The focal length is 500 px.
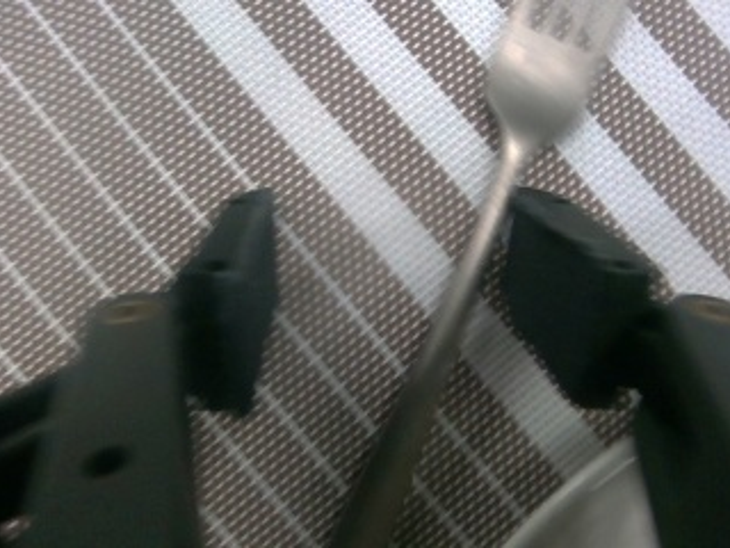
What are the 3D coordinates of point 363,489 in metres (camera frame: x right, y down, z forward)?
(0.000, 0.042, 0.095)

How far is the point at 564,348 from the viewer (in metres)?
0.08

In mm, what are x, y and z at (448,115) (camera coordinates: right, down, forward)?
(18, -35, 109)

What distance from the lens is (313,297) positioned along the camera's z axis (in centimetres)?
10.6

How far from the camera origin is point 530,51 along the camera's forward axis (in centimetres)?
10.9

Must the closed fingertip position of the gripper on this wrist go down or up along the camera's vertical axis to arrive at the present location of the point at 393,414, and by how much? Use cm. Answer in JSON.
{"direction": "down", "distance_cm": 3.4}

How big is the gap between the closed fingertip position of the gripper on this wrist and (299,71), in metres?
0.04

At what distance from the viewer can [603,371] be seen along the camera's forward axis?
72 millimetres

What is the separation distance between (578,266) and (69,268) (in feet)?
0.33

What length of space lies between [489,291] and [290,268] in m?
0.04

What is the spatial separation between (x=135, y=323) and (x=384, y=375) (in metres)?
0.05

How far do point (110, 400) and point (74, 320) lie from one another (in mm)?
59

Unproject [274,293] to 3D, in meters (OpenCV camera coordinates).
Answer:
(-0.018, 0.004, 0.099)

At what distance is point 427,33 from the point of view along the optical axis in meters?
0.11

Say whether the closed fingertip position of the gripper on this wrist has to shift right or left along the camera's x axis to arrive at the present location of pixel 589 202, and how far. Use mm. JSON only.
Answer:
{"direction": "right", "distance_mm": 46}

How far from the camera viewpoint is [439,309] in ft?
0.35

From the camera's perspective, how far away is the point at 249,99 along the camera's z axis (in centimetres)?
10.8

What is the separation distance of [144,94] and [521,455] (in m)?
0.11

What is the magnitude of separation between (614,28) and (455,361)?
0.08 m

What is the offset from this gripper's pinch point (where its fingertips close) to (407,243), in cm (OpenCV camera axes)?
(0.5, -0.2, -0.1)

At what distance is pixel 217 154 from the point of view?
0.11 meters

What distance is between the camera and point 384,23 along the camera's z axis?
4.34 inches
